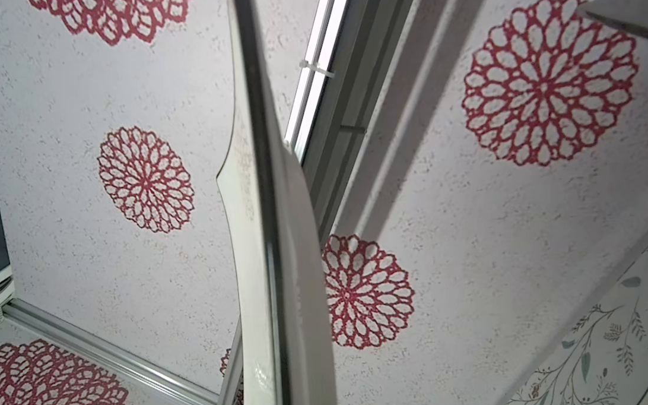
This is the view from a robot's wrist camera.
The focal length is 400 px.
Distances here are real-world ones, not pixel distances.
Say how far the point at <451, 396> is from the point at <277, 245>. 698 mm
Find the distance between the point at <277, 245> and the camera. 74 mm
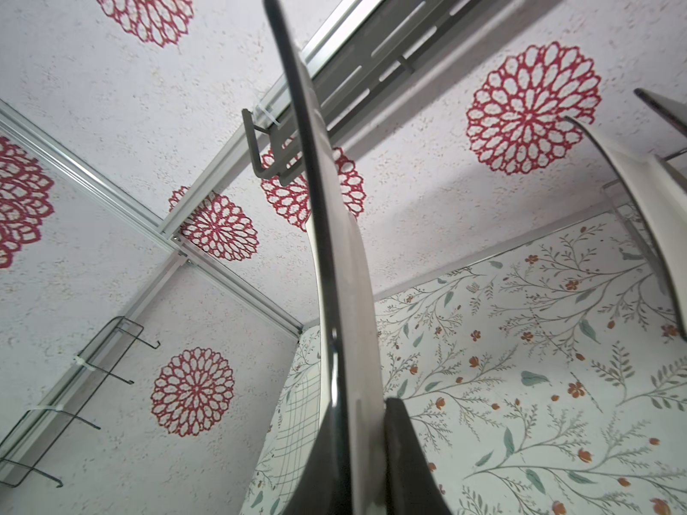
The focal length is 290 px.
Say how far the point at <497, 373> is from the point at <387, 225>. 311 mm
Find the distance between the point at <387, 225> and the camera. 577 mm
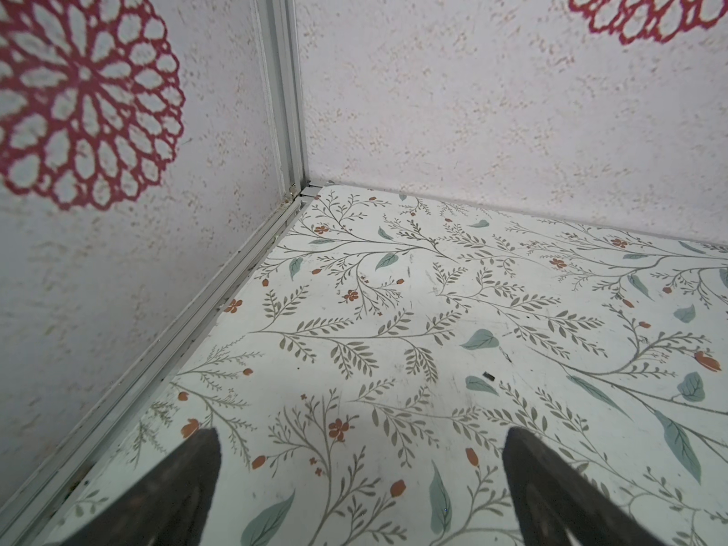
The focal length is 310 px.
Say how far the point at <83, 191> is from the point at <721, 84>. 576 mm
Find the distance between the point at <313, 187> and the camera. 479 mm
